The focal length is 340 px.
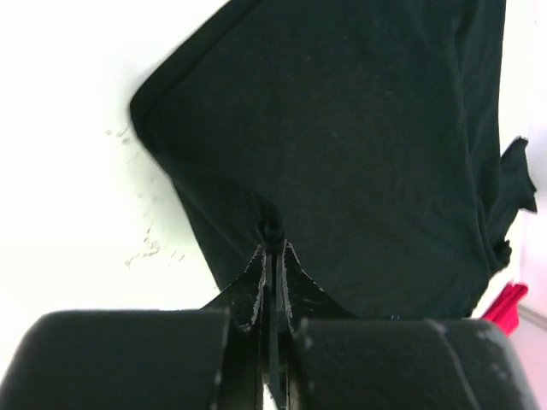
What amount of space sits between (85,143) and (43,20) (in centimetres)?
5.8

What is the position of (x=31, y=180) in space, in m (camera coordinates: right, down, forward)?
(-0.128, -0.013, 0.171)

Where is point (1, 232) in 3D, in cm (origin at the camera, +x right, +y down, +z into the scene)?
(-14.3, 1.4, 17.1)

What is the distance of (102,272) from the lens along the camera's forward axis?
0.690 ft

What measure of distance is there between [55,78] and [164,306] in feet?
0.532

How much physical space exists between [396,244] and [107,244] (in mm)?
319

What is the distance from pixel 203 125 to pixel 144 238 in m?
0.083

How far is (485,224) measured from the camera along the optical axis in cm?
52.3

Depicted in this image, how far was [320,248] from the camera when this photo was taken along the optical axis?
32.5cm

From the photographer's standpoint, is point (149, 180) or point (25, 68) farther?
point (149, 180)

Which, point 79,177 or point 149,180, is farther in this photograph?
point 149,180

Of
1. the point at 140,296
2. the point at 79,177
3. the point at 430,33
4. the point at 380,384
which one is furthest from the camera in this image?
the point at 430,33

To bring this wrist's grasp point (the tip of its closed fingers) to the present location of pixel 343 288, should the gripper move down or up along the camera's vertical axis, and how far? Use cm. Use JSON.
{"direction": "down", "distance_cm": 7.2}

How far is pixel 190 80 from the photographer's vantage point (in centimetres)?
19.9

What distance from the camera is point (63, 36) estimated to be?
15.8 centimetres

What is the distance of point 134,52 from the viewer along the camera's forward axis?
17.8 centimetres

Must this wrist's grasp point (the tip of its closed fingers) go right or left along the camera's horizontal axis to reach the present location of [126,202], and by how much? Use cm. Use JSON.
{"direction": "left", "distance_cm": 9.1}

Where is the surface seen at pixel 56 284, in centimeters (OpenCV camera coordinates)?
(-13.1, 4.6, 19.6)

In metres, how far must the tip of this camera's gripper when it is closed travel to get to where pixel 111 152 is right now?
0.112

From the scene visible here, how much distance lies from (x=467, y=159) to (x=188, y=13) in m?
0.361

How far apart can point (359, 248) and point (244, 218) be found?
0.667ft

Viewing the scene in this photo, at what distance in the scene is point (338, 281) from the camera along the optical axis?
0.364 meters

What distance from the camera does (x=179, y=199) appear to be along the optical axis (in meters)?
0.223

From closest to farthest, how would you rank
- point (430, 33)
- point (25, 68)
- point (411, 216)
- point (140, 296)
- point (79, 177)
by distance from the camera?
point (25, 68), point (79, 177), point (140, 296), point (430, 33), point (411, 216)

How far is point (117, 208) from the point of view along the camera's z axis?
20.2 centimetres

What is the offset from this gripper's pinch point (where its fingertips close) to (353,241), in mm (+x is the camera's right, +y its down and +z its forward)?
(81, 18, 203)

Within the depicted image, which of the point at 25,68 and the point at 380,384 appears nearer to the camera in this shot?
the point at 380,384
